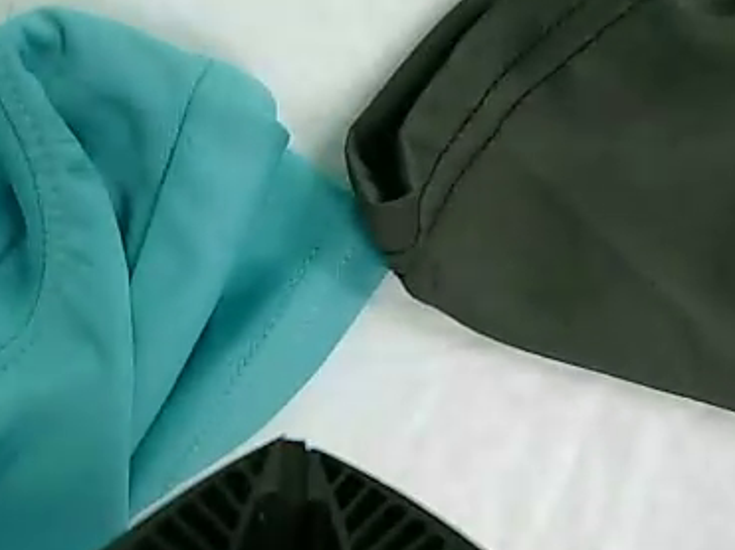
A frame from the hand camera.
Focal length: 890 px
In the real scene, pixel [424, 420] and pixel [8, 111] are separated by 110 mm, point to point.
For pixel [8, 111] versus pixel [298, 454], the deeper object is pixel [8, 111].
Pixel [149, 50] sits 177 mm from the camera.
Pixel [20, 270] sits 192 mm from the camera.
